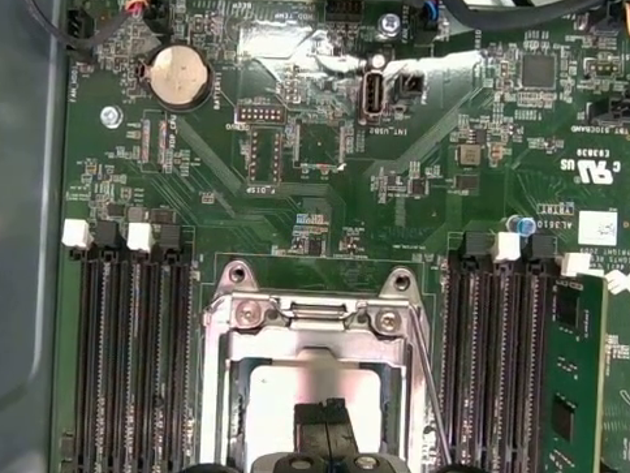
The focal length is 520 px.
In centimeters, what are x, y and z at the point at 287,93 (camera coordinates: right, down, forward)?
(-1.0, -4.9, 17.5)

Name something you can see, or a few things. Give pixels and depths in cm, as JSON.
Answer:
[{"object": "green board", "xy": [309, 168], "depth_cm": 17.7}]

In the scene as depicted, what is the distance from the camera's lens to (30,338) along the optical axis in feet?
0.541

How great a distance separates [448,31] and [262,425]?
5.76 inches

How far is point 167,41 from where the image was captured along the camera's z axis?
174mm

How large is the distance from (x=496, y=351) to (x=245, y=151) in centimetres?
10.8

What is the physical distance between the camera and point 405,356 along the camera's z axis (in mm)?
174

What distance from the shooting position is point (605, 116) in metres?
0.173

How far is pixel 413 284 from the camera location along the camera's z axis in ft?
0.583

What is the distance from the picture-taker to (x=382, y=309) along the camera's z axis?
0.569 ft

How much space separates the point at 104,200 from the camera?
0.575 feet

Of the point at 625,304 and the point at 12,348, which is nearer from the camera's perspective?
the point at 12,348

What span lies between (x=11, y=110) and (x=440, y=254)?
0.143 m

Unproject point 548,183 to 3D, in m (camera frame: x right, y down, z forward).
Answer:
(0.080, -0.018, 0.179)

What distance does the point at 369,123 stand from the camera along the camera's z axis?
17.6 centimetres

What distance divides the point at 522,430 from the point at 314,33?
0.152m
